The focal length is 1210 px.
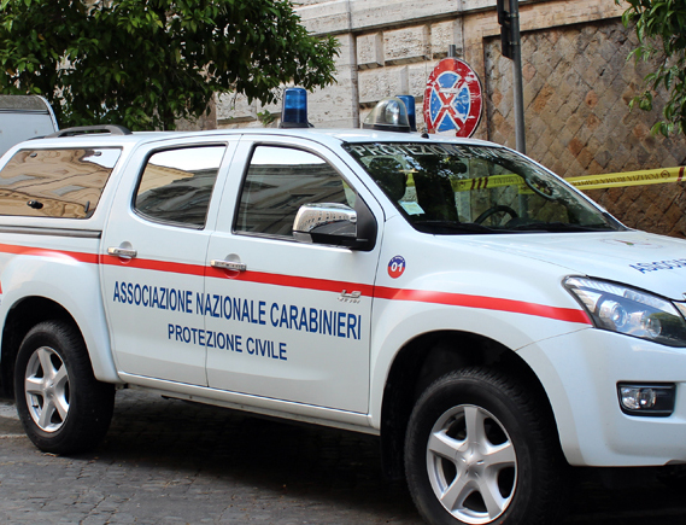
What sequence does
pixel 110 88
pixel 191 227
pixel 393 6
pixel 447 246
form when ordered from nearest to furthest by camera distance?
pixel 447 246 < pixel 191 227 < pixel 110 88 < pixel 393 6

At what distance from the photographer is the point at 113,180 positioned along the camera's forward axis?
7.16 metres

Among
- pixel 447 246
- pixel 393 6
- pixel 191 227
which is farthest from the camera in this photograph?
pixel 393 6

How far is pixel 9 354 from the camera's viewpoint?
776 cm

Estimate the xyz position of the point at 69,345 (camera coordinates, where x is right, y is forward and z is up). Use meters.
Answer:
(-1.62, 7.13, -0.49)

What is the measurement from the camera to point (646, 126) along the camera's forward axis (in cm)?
1316

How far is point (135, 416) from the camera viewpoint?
8.82 meters

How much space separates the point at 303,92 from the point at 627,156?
22.5 ft

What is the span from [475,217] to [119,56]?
22.8 feet

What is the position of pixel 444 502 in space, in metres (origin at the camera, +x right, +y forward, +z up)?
(0.45, 5.39, -1.06)

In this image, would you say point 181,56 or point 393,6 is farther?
point 393,6

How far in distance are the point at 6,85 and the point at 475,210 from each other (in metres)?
7.03

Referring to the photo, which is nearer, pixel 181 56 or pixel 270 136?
pixel 270 136

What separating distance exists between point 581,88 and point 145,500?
8724 millimetres

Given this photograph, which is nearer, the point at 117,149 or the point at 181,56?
the point at 117,149

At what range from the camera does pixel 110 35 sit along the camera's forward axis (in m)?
11.6

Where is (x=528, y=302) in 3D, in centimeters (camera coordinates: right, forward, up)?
(78, 512, -17)

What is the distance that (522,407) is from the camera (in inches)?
201

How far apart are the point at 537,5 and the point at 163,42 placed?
4365mm

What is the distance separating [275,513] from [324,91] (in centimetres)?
1084

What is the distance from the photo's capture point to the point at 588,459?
497cm

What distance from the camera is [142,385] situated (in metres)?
6.81

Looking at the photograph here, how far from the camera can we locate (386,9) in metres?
15.4
